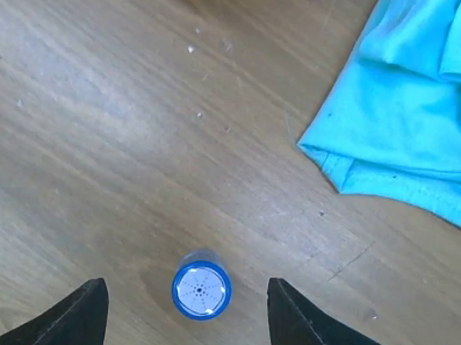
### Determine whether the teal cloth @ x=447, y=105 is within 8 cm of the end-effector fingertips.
nope

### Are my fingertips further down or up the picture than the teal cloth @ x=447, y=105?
down

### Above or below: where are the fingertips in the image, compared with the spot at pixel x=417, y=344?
above

